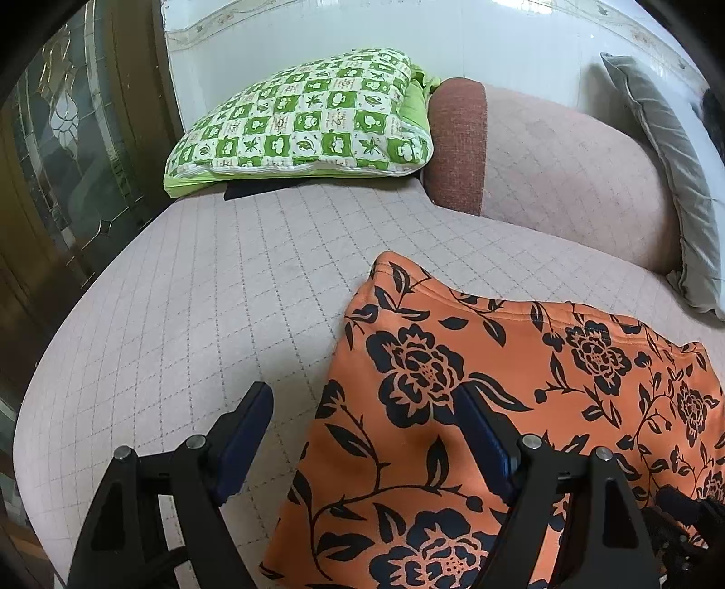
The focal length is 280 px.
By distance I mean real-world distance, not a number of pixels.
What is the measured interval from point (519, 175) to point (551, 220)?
8.9 cm

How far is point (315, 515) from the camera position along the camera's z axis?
114mm

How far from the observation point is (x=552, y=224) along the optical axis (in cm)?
35.3

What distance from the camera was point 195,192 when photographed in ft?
1.47

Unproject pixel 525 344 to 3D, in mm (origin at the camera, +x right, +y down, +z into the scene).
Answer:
(126, 24, 188)

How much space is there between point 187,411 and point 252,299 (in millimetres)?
127

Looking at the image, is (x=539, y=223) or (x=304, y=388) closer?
(x=304, y=388)

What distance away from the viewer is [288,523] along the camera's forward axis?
0.353ft

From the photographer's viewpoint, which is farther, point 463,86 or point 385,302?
point 463,86

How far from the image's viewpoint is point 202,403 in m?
0.19

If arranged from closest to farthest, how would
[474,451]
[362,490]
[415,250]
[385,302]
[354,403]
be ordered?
[474,451] < [362,490] < [354,403] < [385,302] < [415,250]

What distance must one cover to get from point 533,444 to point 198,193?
60.2cm

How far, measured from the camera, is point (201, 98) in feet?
2.12

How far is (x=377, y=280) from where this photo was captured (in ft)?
0.67

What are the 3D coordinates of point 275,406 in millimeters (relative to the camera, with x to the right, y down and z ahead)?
(-63, 69, 191)

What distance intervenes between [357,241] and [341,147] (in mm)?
144

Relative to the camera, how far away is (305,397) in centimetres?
19.6

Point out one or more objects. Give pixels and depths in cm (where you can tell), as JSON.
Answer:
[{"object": "grey pillow", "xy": [671, 172]}, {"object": "glass-fronted cabinet", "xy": [68, 136]}, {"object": "quilted pink sofa seat", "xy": [204, 317], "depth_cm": 25.3}, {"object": "green checked pillow", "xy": [308, 118], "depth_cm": 33.1}]
